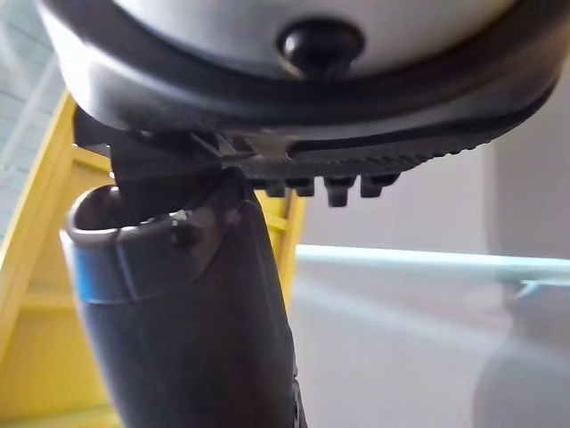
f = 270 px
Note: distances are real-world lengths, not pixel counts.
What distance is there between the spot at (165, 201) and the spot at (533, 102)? 7.2 cm
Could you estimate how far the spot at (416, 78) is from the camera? 6.3 cm
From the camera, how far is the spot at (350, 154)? 6.3 cm
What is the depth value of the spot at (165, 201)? 5.5 cm
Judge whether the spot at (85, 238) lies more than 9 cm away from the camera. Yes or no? No
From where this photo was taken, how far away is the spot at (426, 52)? 6.3 cm
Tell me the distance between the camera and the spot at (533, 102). 4.9 cm
